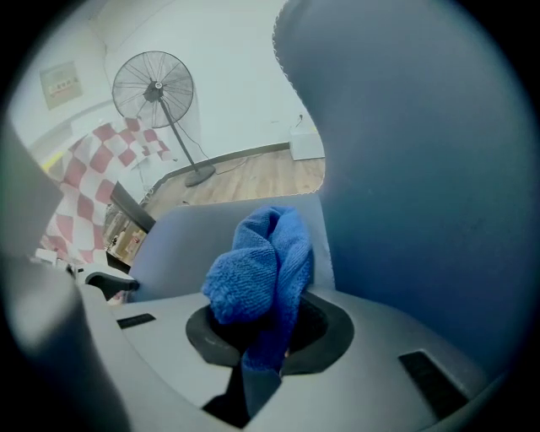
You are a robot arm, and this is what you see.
What distance is there between the point at (331, 267) and the point at (267, 135)? Measure in millimeters. Roughly is fine. 1545mm
Please determine how far apart the point at (306, 168) and the point at (209, 107) are. Measure in millimeters. Roughly is fine. 1227mm
I'm trying to figure out if the point at (175, 204) or the point at (331, 267) is closer to the camera. Which? The point at (331, 267)
What's the camera depth reading for the point at (330, 204)? Measure in millimeters. Roughly is fine. 156mm
The point at (267, 135) and the point at (306, 168): which is further from the camera? The point at (267, 135)
distance from camera to the point at (305, 137)? Measure in millimeters. Roughly is fine. 1015mm
So how far away from us is the point at (209, 107) in this picture? Measure in millimeters. Roughly is fine. 1032mm
